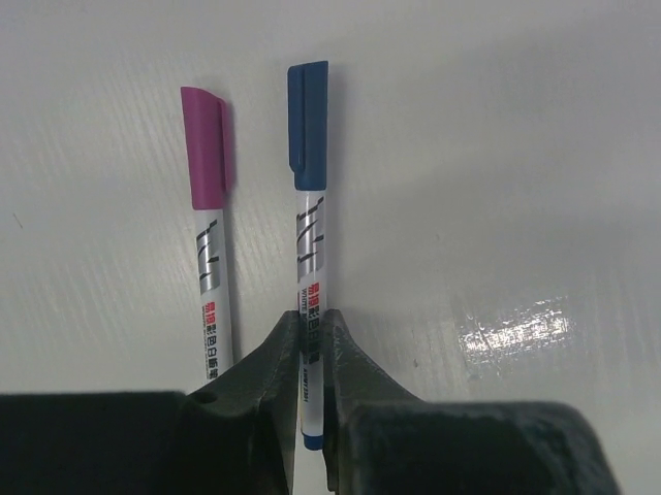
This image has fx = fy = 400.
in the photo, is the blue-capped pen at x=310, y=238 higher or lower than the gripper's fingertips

higher

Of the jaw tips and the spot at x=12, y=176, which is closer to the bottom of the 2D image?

the jaw tips

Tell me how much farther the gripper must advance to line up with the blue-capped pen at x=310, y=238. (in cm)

roughly 1.4 cm

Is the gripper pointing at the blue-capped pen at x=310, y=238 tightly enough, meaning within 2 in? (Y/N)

Y

